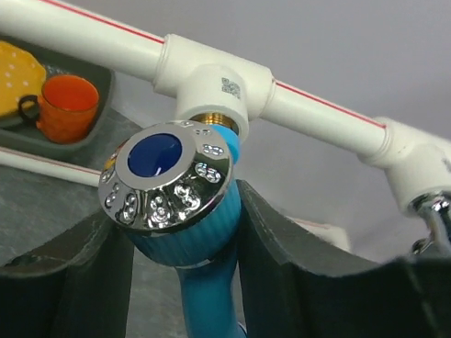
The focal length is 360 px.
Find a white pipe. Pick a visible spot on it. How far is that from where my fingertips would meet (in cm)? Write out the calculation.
Where the fingertips would meet: pixel (185, 189), depth ≈ 14.9 cm
White pipe: pixel (54, 24), depth ≈ 17.0 cm
Forward = object depth - fingertip depth = 17.0 - 14.9 = 2.1 cm
Right of the fingertips ≈ -6.3 cm
Down from the fingertips ≈ -7.6 cm
Distance = sqrt(forward^2 + right^2 + down^2) = sqrt(2.1^2 + (-6.3)^2 + (-7.6)^2) = 10.1 cm
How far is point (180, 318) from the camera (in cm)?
49.1
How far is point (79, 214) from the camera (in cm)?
53.2
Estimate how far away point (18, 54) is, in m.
0.649
